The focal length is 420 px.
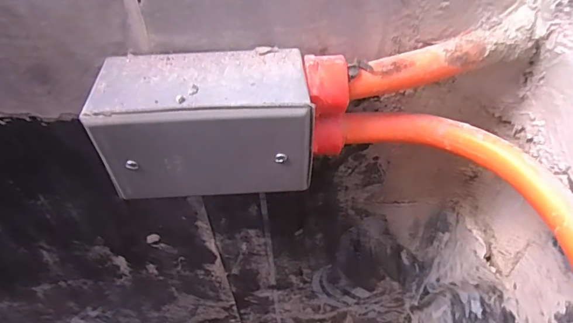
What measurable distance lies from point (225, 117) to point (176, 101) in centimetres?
2.6

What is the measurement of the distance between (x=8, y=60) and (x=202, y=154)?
12.5 centimetres

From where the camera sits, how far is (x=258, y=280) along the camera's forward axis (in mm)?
476

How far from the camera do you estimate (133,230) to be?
0.387 metres

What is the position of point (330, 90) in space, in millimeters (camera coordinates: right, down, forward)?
(24, -39, 230)

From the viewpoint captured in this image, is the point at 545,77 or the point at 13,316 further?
the point at 13,316

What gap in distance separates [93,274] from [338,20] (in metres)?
0.371

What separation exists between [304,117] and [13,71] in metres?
0.175

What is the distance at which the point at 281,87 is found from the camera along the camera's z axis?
0.219 m

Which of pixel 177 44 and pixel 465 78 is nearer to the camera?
pixel 177 44

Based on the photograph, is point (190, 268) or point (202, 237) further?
point (190, 268)

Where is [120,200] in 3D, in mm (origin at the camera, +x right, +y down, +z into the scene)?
(-138, 33, 350)

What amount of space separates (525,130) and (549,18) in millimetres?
75

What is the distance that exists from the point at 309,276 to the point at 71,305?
28.5 centimetres

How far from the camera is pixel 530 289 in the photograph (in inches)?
11.28

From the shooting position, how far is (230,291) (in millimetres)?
494

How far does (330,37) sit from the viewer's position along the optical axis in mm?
243

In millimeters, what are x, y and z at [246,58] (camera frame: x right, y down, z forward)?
(-23, -58, 237)

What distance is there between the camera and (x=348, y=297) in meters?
0.532

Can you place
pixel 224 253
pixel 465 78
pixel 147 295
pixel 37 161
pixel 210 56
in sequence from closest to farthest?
pixel 210 56, pixel 465 78, pixel 37 161, pixel 224 253, pixel 147 295

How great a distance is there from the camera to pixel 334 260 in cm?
45.1

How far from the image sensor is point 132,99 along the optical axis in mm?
214

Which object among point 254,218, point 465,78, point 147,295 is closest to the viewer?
point 465,78
